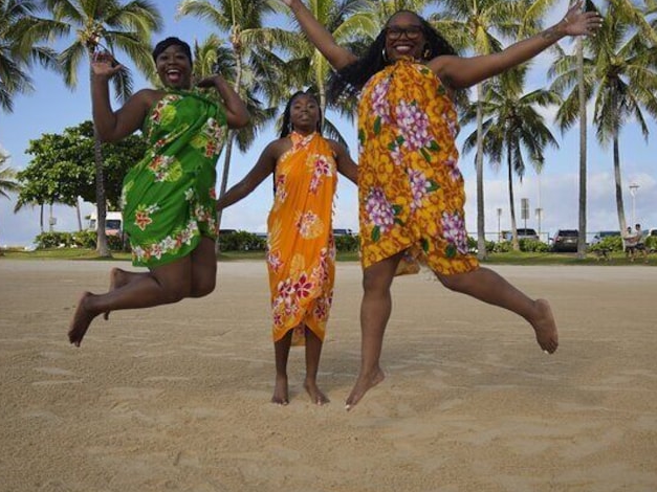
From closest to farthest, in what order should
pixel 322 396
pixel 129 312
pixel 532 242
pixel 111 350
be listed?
1. pixel 322 396
2. pixel 111 350
3. pixel 129 312
4. pixel 532 242

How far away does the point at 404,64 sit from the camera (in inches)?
142

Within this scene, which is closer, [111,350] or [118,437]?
[118,437]

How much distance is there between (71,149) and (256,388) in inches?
1584

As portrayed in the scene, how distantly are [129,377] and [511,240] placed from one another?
130 ft

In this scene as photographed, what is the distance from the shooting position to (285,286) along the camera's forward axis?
4004 mm

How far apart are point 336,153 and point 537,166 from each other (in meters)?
44.3

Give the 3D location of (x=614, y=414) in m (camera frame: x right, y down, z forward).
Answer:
(1.55, 0.91, 3.63)

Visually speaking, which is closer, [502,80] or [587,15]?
[587,15]

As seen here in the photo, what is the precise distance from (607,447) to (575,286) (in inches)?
453

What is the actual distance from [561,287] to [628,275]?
223 inches

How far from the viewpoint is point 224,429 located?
3.37 meters

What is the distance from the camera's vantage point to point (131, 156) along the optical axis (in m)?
42.0

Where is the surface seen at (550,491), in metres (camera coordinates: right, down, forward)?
(0.83, 0.92, 2.53)

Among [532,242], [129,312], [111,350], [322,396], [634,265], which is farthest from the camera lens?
[532,242]

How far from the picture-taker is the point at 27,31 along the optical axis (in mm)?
29744

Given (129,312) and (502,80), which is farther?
(502,80)

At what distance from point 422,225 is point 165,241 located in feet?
4.70

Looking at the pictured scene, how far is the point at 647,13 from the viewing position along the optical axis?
116 feet

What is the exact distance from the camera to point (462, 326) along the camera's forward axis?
24.2ft

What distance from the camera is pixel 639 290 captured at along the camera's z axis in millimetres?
12701

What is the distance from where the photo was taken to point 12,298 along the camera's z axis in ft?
32.2

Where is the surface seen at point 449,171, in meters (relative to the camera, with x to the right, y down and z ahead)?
(0.64, -0.40, 3.54)
